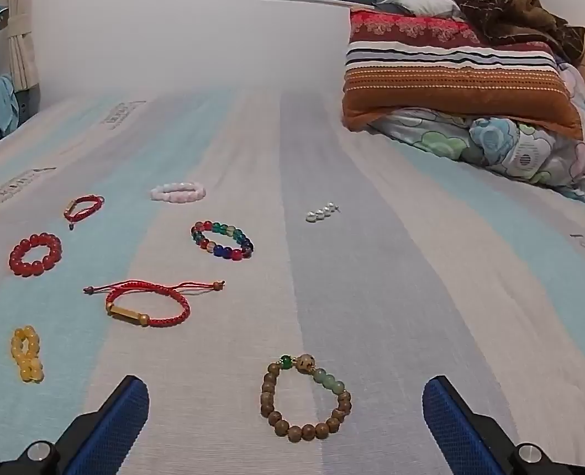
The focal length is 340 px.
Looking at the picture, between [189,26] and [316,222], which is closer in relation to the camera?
[316,222]

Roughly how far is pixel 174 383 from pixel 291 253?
17.5 cm

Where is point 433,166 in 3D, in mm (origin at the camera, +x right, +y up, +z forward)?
(319, 169, 720)

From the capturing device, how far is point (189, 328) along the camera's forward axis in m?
0.239

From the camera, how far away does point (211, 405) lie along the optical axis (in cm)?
18.7

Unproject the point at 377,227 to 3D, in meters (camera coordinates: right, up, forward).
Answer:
(0.102, 0.014, 0.404)

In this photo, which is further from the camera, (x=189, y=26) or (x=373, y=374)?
(x=189, y=26)

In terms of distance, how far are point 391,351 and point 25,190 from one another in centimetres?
64.0

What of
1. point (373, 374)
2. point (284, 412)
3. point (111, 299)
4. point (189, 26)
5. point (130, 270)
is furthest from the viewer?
point (189, 26)

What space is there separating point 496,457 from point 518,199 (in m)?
0.694

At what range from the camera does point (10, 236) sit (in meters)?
0.335

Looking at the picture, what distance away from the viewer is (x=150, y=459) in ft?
0.489

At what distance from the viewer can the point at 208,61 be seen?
115.8cm

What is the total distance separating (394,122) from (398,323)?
767 mm

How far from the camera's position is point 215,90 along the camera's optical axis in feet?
3.886

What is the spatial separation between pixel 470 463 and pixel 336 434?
126mm

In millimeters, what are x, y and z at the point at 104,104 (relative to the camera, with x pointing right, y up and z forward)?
(-689, 522, 1064)

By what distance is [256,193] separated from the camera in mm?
467

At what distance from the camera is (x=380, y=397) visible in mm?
200

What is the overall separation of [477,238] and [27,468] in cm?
48.1

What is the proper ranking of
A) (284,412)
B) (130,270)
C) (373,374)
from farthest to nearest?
(130,270)
(373,374)
(284,412)

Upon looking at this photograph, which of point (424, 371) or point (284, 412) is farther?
point (424, 371)

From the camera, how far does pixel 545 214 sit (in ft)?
1.789
